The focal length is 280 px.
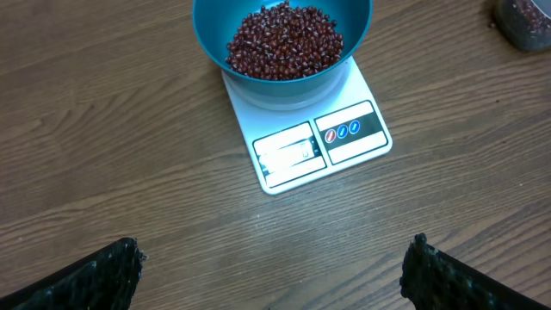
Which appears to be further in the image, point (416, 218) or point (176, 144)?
point (176, 144)

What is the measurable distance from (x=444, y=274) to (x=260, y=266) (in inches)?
9.55

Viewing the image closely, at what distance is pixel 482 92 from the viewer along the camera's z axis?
0.333 m

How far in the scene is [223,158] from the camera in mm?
329

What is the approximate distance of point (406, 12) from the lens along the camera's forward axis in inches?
14.59

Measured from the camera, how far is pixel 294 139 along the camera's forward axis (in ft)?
1.012

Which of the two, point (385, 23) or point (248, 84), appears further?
point (385, 23)

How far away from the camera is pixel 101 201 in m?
0.322

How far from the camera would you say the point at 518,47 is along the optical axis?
0.343 metres

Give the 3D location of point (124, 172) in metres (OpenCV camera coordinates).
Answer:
(-0.181, 0.020, 0.331)

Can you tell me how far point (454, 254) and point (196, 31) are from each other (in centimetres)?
33.5

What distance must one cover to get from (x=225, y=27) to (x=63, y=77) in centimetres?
24.2

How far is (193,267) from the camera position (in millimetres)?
297

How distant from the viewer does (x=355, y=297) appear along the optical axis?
0.280 metres

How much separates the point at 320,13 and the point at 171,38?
0.204m

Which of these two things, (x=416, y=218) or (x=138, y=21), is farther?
(x=138, y=21)

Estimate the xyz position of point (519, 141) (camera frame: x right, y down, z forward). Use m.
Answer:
(0.276, -0.016, 0.314)

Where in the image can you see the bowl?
(284, 89)
